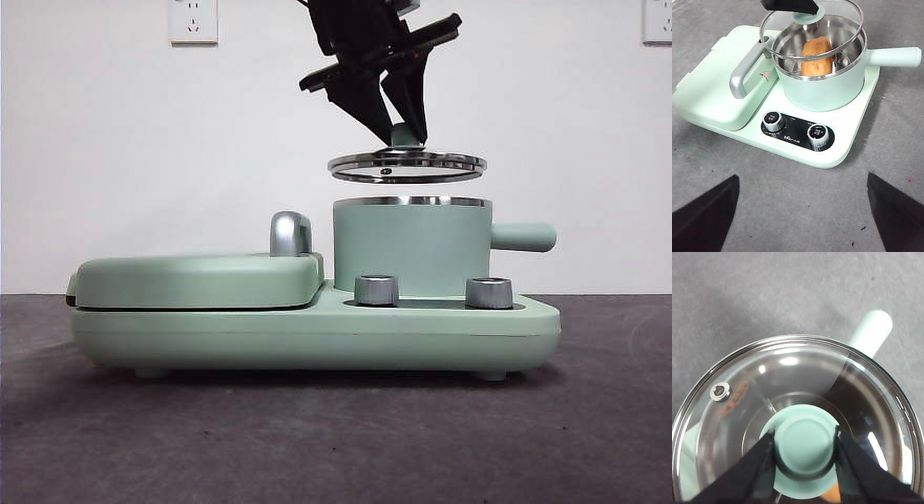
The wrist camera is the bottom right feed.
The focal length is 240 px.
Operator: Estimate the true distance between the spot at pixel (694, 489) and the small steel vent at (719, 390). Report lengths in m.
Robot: 0.062 metres.
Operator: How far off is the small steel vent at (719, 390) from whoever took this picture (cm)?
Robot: 16.0 centimetres.
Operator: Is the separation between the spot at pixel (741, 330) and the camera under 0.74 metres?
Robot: Yep.
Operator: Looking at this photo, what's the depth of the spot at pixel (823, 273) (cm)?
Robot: 41.5 centimetres.
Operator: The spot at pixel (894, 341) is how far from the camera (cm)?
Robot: 37.6 centimetres.
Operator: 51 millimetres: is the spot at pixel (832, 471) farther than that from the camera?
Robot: Yep.
